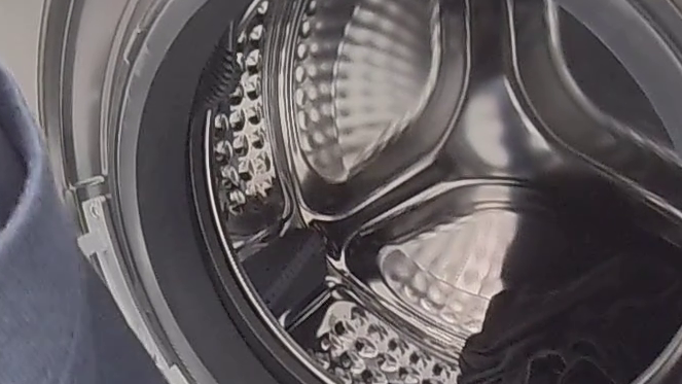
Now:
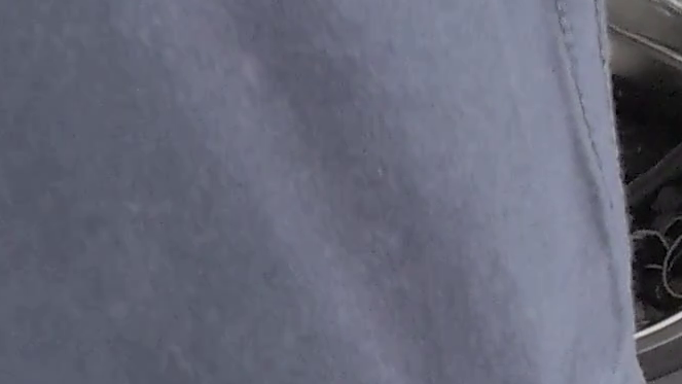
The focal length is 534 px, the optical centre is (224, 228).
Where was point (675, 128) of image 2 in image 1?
[609, 236]
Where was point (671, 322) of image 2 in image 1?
out of view
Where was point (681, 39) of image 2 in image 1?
[627, 162]
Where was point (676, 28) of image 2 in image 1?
[623, 152]
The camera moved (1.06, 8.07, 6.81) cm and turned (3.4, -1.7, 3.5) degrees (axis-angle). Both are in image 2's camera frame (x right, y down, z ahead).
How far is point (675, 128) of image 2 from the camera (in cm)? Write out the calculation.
In image 1: (609, 236)
Lens distortion: too large to triangulate
Depth by eye ≈ 30.7 cm
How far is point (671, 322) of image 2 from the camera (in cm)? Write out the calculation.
In image 1: out of view, so can't triangulate
Depth by eye ≈ 18.1 cm
